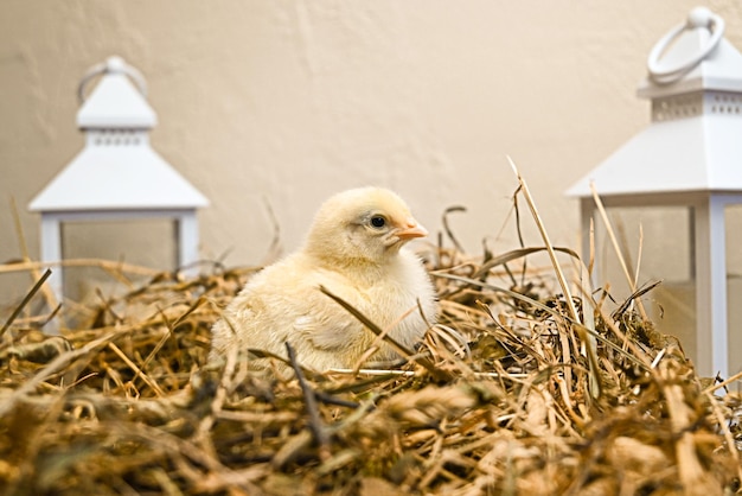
The depth of point column 562, row 11 is 0.700 m.
When point column 296, row 305 and the white lantern near column 116, row 169 are compared by camera distance, the farther is the white lantern near column 116, row 169.
The camera sees the yellow chick at a depth of 0.452 m.
The estimated depth of the lantern handle near column 689, row 64 from the camera is 0.490 m.
